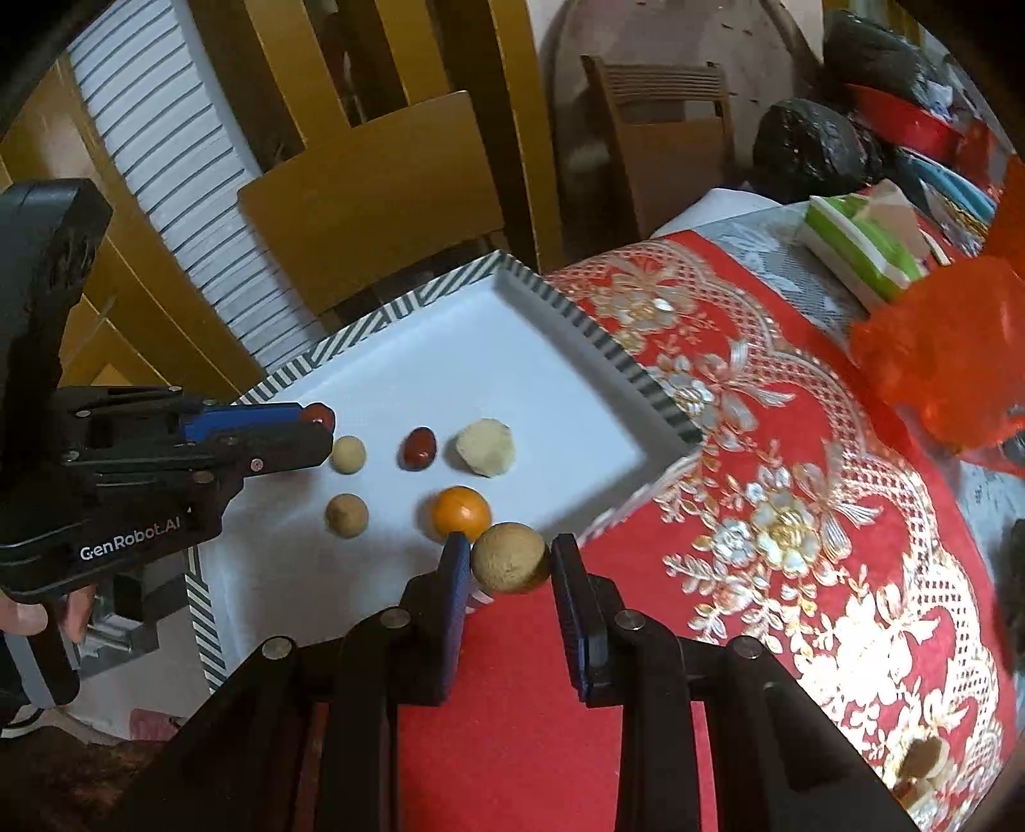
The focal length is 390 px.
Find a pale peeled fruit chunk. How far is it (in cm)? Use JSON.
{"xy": [485, 446], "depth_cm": 22.4}
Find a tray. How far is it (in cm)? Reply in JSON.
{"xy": [485, 339], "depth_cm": 29.6}
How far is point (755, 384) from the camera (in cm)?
23.8
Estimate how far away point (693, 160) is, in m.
0.597
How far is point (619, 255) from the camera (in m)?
0.330
